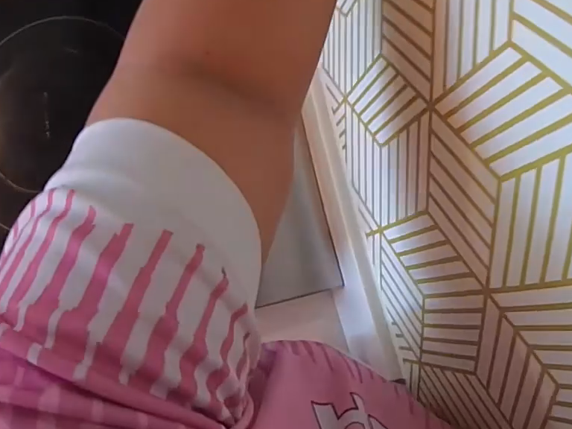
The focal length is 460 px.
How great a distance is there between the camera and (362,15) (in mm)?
316

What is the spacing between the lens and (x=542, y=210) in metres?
0.182

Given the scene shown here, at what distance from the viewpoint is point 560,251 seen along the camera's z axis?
17.6 centimetres

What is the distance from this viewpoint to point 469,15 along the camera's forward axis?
0.200 metres

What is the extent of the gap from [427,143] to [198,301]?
0.181 m

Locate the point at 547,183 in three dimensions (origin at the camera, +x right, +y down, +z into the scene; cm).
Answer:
(11.3, -1.2, 17.6)

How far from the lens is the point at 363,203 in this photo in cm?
38.2

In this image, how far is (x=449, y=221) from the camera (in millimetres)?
259

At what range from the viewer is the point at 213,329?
0.475 ft

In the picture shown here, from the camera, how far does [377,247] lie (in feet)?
1.219

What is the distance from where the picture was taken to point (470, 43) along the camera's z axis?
8.07 inches

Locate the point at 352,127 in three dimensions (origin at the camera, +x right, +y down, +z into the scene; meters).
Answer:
(0.054, -0.071, 0.369)

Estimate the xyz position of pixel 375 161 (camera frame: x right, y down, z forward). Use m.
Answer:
(0.068, -0.040, 0.342)
